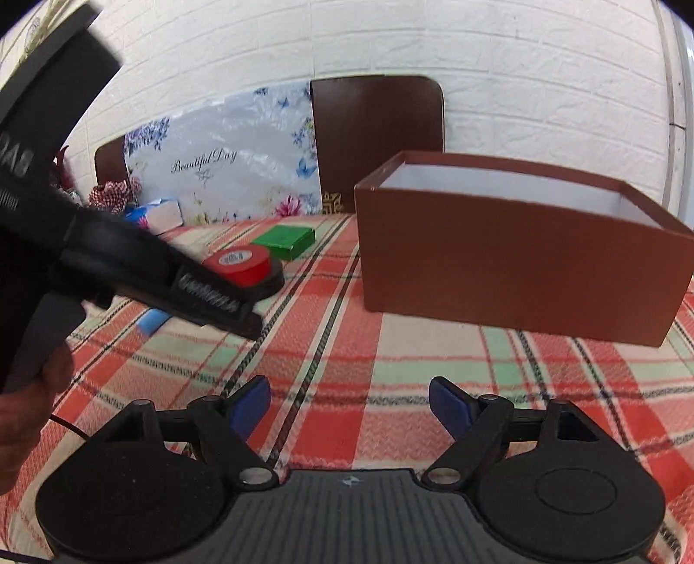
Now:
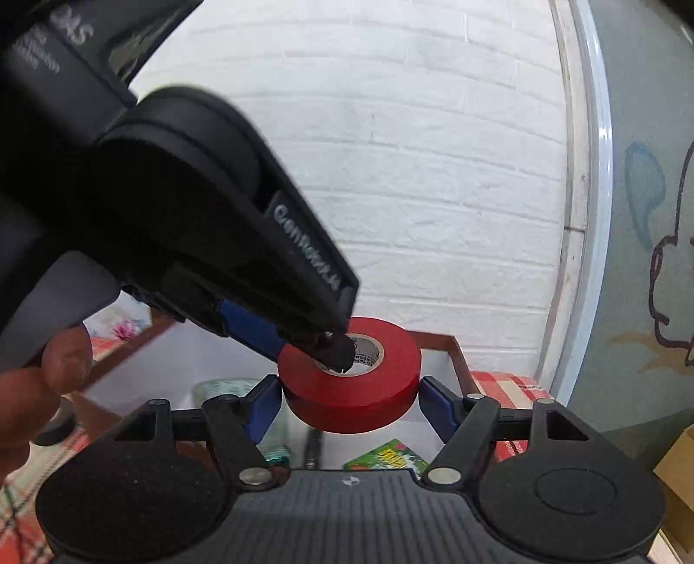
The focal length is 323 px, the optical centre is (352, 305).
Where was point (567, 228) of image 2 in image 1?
[672, 124]
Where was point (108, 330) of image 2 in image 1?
[268, 211]
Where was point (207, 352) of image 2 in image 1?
hidden
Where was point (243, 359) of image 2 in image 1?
hidden
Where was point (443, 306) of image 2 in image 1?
hidden
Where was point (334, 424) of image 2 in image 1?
moved
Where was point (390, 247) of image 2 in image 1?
[543, 123]
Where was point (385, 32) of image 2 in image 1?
out of view
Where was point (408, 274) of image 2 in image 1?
[558, 147]
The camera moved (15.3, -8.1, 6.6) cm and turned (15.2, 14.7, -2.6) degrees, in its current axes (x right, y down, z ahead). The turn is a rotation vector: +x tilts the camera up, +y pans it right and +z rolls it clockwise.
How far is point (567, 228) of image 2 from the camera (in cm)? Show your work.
Match in image 1: (672, 124)
Lens distortion: too large to triangulate
Estimated depth ≈ 45.4 cm
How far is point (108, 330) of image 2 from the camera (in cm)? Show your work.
Match in image 1: (268, 211)
Lens distortion: too large to triangulate
Estimated depth ≈ 47.9 cm
